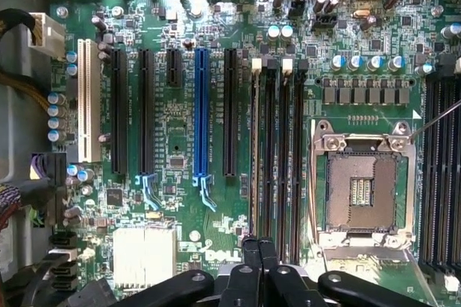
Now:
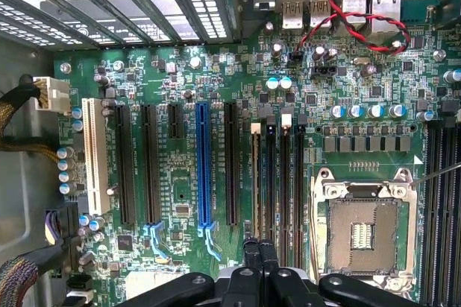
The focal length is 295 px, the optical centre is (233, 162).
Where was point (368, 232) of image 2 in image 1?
[367, 187]
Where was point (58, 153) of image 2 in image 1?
[49, 98]
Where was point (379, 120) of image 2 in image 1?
[378, 73]
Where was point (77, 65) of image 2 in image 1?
[75, 10]
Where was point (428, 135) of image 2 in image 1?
[426, 89]
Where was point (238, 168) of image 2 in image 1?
[236, 119]
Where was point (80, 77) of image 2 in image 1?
[77, 22]
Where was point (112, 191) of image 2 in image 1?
[104, 138]
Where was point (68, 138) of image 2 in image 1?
[60, 85]
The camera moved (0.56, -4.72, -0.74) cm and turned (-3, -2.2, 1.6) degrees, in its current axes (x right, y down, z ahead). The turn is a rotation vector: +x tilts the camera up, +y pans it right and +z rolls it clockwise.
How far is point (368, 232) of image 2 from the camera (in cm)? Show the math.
Match in image 1: (367, 187)
Lens distortion: small
Corrected for the turn = (367, 187) rotated by (3, 2.2, -1.6) degrees = (381, 168)
Shift in y = 168 - 232 = -64 px
Pixels from centre = 168 - 162 = 6 px
Depth = (focal length · move down - pixels from centre · move ahead) / shift = (295 · (-4.72) - 6 · (-0.74)) / (-64) = (-1392.4 - (-4.44)) / (-64) = -1387.96 / (-64) = 21.7 cm
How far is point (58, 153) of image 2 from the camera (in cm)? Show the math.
Match in image 1: (49, 98)
Lens distortion: small
Corrected for the turn = (49, 98) rotated by (3, 2.2, -1.6) degrees = (60, 88)
Shift in y = 88 - 153 = -65 px
Pixels from centre = 88 - 162 = -74 px
Depth = (focal length · move down - pixels from centre · move ahead) / shift = (295 · (-4.72) - (-74) · (-0.74)) / (-65) = (-1392.4 - 54.76) / (-65) = -1447.16 / (-65) = 22.3 cm
